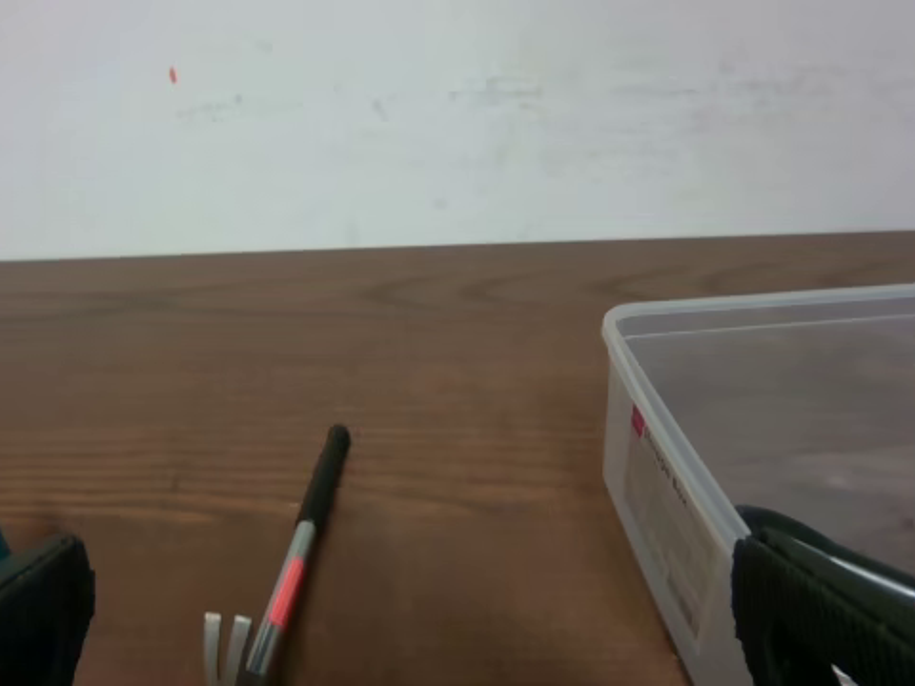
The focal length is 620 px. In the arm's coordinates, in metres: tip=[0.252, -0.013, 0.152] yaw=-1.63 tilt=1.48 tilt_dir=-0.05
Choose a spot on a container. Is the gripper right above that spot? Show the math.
Container: at (830, 406)
Where the gripper would land: below the image
Gap right in the image ≈ 0.231 m
Gap up in the image ≈ 0.225 m
Image right, in the arm's axes = (cos(yaw), sin(yaw)) = (cos(-1.63), sin(-1.63)) = (-0.059, -0.998)
Image up, in the arm's axes = (-sin(yaw), cos(yaw)) = (0.998, -0.059)
Move = gap right × image right + gap up × image up = 0.231 × (-0.059, -0.998) + 0.225 × (0.998, -0.059) = (0.211, -0.244) m
Target = tip + move = (0.252, -0.013) + (0.211, -0.244) = (0.463, -0.257) m
Length of the move = √(0.211² + (-0.244)²) = 0.323 m
Lined up (within 0.02 m)? 0.323 ≥ 0.02, so no
